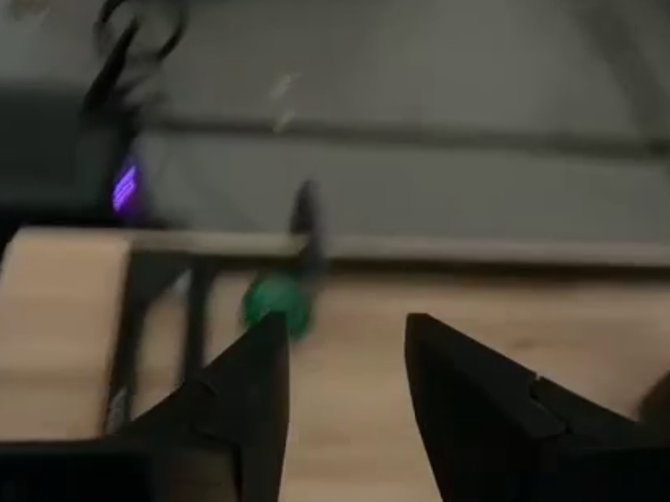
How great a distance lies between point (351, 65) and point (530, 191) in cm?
82.7

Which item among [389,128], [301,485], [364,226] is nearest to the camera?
[301,485]

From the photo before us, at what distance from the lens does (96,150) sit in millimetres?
793

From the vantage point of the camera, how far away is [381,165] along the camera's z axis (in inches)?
70.20

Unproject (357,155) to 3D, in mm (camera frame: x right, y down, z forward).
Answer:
(74, -324, 1791)

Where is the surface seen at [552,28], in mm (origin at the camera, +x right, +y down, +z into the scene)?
(968, -994, 2380)

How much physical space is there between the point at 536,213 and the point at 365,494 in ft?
5.046

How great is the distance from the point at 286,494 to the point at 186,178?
1386 millimetres

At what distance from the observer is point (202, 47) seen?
6.559 ft

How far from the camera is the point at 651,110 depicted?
84.91 inches

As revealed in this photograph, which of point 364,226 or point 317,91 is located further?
point 317,91

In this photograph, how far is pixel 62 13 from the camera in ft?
6.598

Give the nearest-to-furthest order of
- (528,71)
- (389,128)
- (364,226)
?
(364,226) < (389,128) < (528,71)

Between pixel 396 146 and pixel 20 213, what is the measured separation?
1343 millimetres

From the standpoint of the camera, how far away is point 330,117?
6.156 ft

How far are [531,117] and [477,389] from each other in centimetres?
215.1

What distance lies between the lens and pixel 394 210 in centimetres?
168.7

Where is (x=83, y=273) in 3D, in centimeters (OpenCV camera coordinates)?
(-23.2, 2.1, 46.5)

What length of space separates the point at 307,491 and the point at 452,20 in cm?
230.4

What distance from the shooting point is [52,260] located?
46.9cm

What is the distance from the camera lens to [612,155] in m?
1.974

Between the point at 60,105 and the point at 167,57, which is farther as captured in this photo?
the point at 167,57
